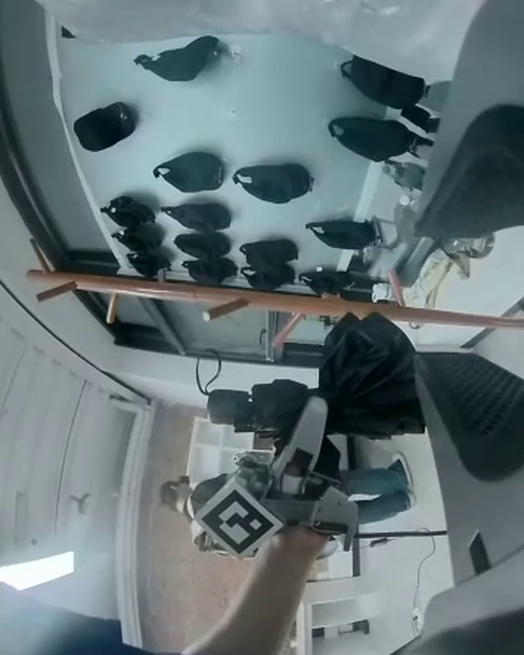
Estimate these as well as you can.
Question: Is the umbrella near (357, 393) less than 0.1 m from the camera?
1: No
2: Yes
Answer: 1

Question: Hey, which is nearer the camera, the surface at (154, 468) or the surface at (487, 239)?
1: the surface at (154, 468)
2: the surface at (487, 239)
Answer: 2

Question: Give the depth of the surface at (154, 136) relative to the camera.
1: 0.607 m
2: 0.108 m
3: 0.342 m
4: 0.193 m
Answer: 1

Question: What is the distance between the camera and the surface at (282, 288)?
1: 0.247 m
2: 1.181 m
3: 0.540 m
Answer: 2

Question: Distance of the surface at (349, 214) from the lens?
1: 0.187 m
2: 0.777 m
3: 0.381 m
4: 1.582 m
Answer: 2

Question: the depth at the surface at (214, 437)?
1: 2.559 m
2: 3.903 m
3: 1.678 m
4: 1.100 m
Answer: 1

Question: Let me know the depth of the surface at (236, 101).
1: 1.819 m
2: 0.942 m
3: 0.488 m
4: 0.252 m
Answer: 3

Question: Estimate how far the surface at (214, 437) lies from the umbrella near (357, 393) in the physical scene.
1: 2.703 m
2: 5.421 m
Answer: 1

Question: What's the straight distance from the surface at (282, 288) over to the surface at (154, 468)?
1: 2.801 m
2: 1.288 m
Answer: 1

